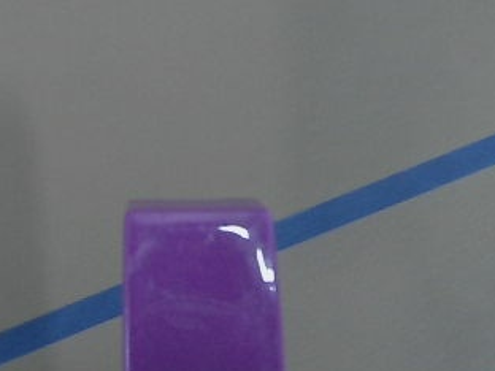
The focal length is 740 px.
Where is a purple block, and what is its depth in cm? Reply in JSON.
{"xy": [202, 317], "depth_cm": 14.2}
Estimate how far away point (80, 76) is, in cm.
26.9
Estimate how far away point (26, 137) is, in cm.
26.5
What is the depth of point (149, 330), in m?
0.141
